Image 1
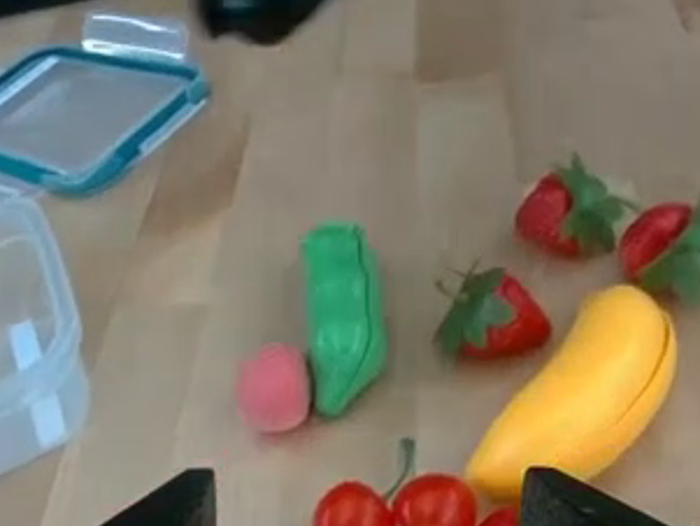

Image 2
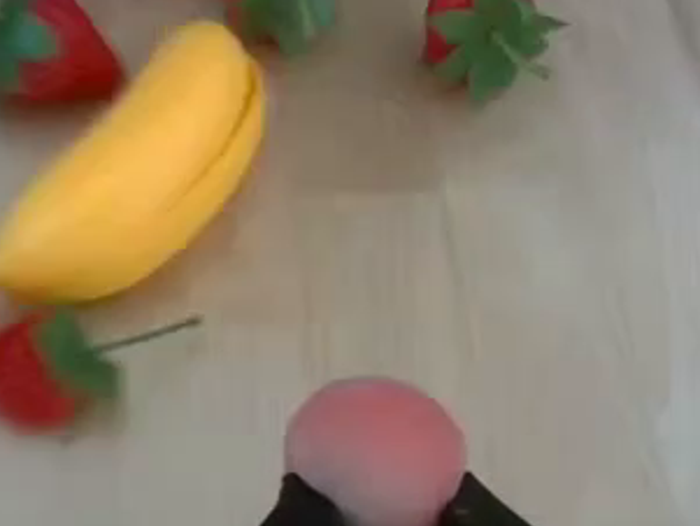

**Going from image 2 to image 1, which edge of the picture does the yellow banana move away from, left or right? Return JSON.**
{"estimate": "left"}

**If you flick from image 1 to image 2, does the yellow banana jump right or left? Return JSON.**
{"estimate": "left"}

